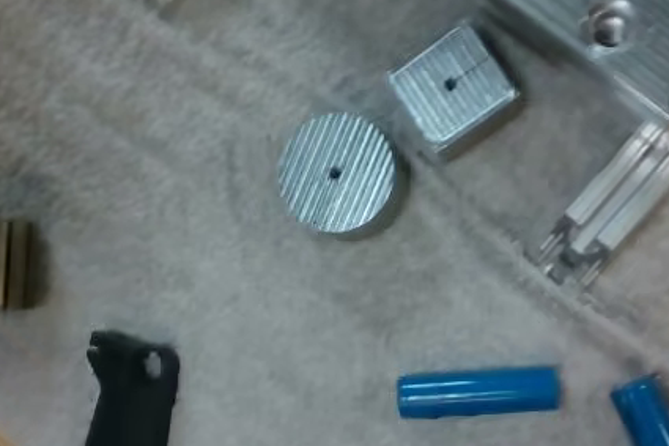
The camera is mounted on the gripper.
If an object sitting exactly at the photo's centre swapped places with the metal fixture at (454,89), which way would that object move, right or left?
right
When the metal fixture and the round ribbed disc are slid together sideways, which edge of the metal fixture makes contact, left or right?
left
